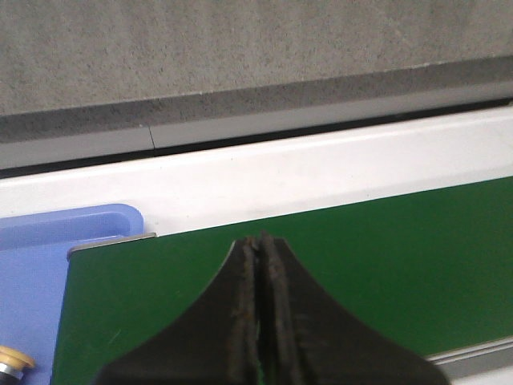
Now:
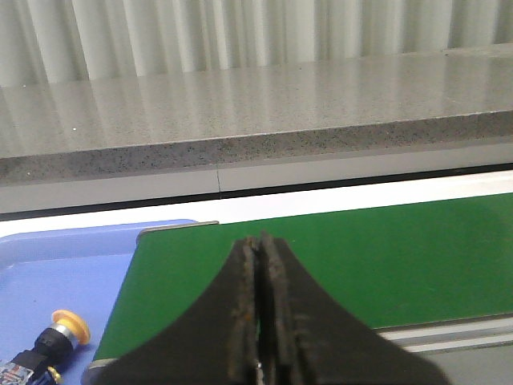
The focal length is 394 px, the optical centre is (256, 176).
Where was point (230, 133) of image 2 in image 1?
[160, 90]
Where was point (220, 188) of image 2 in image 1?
[153, 145]
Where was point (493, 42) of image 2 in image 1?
out of view
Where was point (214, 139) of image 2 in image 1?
[142, 101]
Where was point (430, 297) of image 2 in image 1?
hidden
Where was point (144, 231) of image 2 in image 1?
[74, 249]
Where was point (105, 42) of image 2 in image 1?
out of view
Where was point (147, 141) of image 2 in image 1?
[61, 103]
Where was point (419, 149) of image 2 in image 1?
[363, 100]
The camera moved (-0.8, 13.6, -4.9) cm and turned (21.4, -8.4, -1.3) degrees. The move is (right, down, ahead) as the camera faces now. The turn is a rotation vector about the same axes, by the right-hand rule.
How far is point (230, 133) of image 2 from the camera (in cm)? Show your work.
In image 1: (160, 90)
Lens distortion: small
Without the rotation = (160, 90) rotated by (-21.4, 8.4, 1.3) degrees = (221, 238)
Disparity in y = 238 − 133 = 105 px
Pixels from centre = 238 − 176 = 62 px
Depth = (focal length × move down − pixels from centre × move ahead) / disparity = (394 × 13.6 − 62 × (-4.9)) / 105 = (5358.4 − (-303.8)) / 105 = 5662.2 / 105 = 53.9 cm
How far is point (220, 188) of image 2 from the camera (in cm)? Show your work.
In image 1: (153, 145)
Lens distortion: small
Without the rotation = (153, 145) rotated by (-21.4, 8.4, 1.3) degrees = (210, 293)
Disparity in y = 293 − 188 = 105 px
Pixels from centre = 293 − 176 = 117 px
Depth = (focal length × move down − pixels from centre × move ahead) / disparity = (394 × 13.6 − 117 × (-4.9)) / 105 = (5358.4 − (-573.3)) / 105 = 5931.7 / 105 = 56.5 cm
